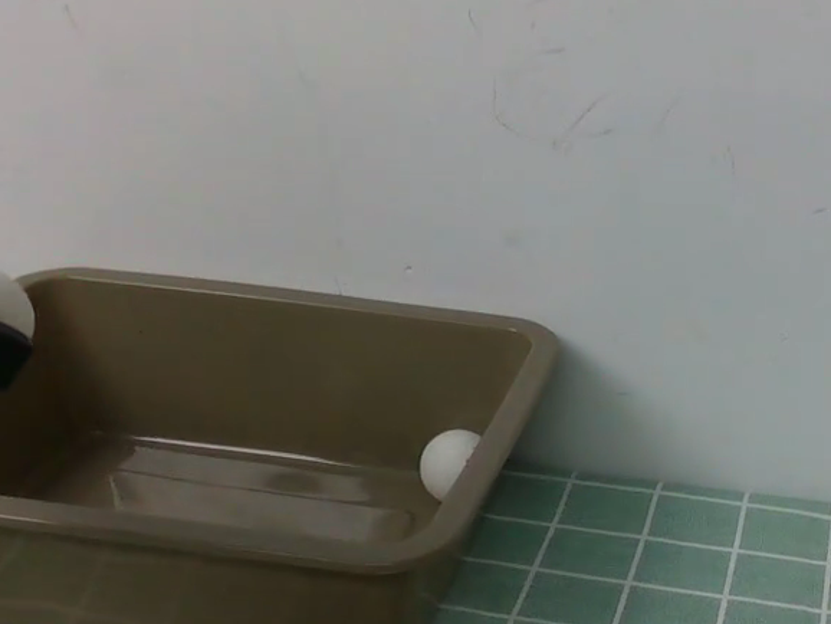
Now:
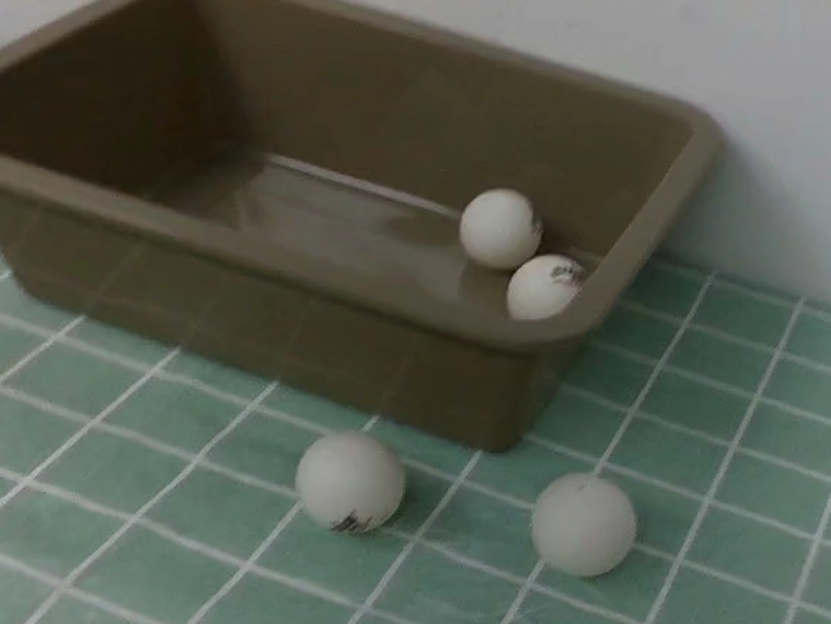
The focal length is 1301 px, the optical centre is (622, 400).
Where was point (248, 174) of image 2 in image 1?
[117, 458]
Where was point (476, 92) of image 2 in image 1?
[322, 346]
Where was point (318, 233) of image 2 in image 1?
[189, 502]
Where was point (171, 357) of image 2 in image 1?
out of view
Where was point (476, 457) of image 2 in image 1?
out of view
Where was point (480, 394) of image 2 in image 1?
out of view
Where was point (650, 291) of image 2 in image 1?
[516, 501]
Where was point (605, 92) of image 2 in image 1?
[441, 327]
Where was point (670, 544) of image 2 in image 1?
out of view
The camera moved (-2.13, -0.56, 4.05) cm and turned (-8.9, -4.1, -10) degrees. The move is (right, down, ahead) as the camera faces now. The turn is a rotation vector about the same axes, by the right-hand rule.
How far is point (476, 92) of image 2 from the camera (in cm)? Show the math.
Match in image 1: (322, 346)
Lens distortion: small
Corrected for the turn = (322, 346) rotated by (8.9, 4.1, 10) degrees = (445, 100)
Parallax in x = 445 - 476 = -31 px
Pixels from centre = 445 - 622 = -177 px
Depth = (focal length * move right - pixels from centre * move ahead) / parallax = (1301 * (-2.13) - (-177) * 4.05) / (-31) = (-2771.13 - (-716.85)) / (-31) = -2054.28 / (-31) = 66.3 cm
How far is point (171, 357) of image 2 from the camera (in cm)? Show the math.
Match in image 1: out of view, so can't triangulate
Depth: about 57.5 cm
